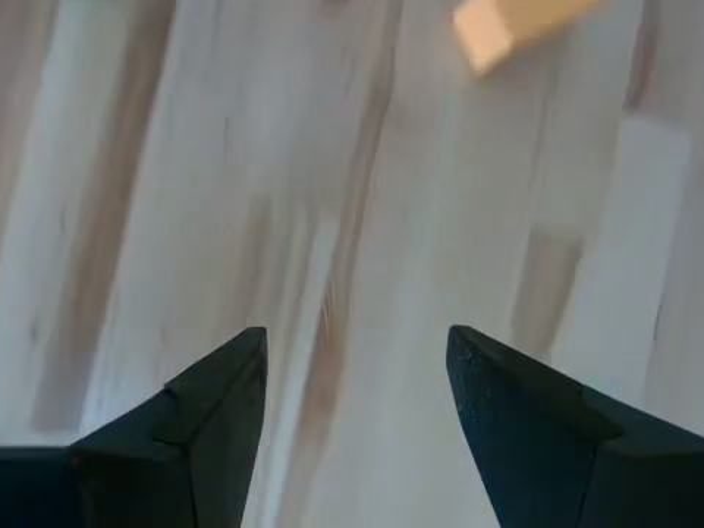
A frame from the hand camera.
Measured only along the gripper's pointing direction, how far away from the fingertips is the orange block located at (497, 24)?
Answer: 5.2 in
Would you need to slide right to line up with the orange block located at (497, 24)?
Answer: yep
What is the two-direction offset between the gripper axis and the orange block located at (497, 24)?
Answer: 2.6 in to the right, 3.4 in up
